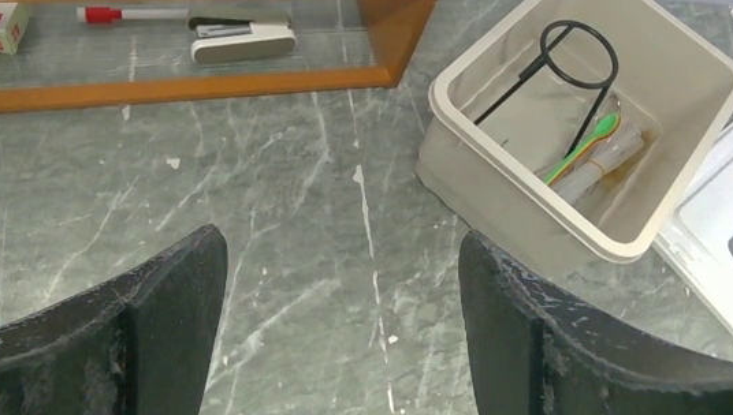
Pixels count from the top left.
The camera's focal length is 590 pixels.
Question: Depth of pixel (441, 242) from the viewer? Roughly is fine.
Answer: ~58cm.

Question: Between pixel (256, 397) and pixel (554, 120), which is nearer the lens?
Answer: Pixel (256, 397).

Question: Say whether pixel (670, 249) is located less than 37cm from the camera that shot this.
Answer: No.

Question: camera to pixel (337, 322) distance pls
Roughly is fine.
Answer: ~53cm.

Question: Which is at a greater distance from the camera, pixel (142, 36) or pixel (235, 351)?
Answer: Pixel (142, 36).

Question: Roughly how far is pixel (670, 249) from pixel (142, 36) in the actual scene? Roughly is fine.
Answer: ~60cm.

